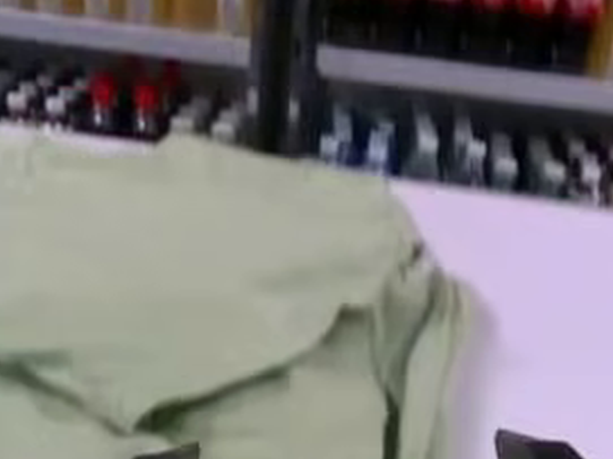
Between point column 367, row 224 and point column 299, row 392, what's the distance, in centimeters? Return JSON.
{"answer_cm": 16.2}
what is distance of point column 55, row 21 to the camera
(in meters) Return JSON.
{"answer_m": 1.221}
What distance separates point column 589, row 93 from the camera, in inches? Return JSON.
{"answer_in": 45.9}
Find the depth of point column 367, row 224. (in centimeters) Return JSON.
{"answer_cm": 45.0}
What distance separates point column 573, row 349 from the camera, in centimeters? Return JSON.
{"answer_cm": 36.0}
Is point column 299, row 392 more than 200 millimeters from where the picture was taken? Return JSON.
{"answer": true}
